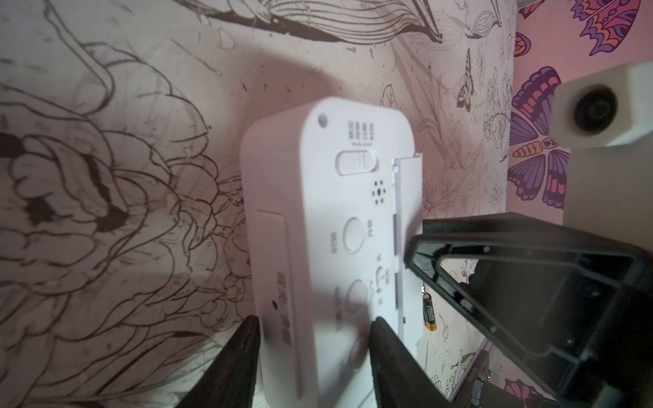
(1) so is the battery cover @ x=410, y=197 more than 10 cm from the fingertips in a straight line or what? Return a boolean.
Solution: false
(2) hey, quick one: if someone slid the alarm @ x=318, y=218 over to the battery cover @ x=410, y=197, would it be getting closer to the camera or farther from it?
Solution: farther
